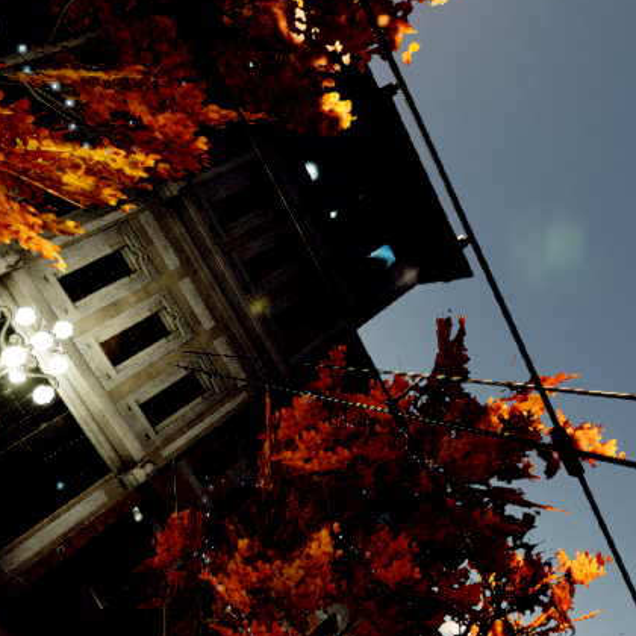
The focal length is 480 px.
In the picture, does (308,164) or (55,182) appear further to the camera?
(308,164)

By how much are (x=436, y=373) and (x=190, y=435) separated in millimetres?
5755

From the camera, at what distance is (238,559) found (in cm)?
781

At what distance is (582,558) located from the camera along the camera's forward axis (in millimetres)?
10036

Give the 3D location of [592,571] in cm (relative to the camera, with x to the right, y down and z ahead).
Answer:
(537, 493, 969)

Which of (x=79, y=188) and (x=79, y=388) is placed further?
(x=79, y=388)

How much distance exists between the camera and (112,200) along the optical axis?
6840mm

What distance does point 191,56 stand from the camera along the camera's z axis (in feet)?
38.8

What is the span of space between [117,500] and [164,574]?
276 cm

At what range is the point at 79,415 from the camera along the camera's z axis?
10.1 metres

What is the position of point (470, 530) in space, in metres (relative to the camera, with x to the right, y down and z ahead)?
(2.54, 3.52, 8.23)

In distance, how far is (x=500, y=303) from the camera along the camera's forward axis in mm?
2150

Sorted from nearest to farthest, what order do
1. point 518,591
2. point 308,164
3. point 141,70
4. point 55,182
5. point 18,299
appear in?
point 141,70, point 55,182, point 18,299, point 518,591, point 308,164

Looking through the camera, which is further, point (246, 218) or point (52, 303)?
point (246, 218)

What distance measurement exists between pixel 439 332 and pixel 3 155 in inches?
345

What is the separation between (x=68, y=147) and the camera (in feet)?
19.3

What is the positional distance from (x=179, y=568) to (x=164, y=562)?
0.31 metres

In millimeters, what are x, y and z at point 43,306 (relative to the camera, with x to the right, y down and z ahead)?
(-5469, -250, 9702)

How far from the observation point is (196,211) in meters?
11.3

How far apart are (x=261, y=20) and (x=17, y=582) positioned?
1118 cm

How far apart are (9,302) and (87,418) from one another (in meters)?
2.77

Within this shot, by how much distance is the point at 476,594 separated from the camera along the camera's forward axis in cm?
767

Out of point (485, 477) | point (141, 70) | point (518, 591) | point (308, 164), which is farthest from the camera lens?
point (308, 164)
